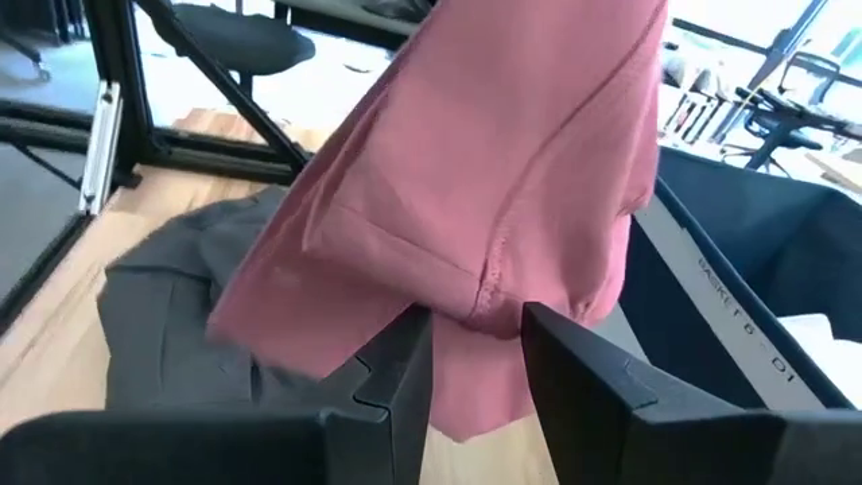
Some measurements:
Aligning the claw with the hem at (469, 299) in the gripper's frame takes 0.3 cm to the left and 0.6 cm up.
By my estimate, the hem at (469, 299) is 10.4 cm from the camera.
